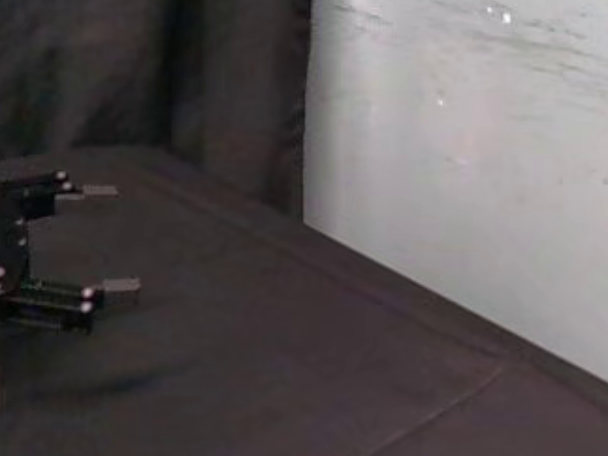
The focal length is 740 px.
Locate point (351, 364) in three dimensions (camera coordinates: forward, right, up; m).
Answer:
(0.505, 0.032, -0.094)

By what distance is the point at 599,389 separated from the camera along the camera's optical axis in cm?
47.7

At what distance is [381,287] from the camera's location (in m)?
0.611

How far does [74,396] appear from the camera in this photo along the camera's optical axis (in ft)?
1.532

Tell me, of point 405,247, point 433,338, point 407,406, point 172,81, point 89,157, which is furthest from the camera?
point 405,247

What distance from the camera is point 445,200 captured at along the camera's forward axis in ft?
3.102

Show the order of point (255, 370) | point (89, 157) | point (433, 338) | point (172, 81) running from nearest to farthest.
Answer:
1. point (255, 370)
2. point (433, 338)
3. point (89, 157)
4. point (172, 81)

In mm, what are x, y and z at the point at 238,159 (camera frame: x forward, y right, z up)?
(978, -80, 84)

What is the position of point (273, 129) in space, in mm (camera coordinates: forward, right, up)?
(979, -35, 123)

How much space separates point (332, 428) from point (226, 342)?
0.119 metres

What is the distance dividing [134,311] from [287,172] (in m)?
0.483

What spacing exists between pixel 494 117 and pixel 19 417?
609 mm

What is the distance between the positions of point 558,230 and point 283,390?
1.505ft

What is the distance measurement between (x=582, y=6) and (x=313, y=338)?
1.488ft

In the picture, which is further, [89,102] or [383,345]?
[89,102]

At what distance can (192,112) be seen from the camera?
0.962 meters

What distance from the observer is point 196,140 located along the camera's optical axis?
0.971 metres

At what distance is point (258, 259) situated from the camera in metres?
0.653

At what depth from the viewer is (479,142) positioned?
2.894ft

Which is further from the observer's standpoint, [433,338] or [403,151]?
[403,151]

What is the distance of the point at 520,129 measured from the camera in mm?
828

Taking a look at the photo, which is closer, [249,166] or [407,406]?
[407,406]

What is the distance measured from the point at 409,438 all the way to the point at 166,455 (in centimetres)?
14.0
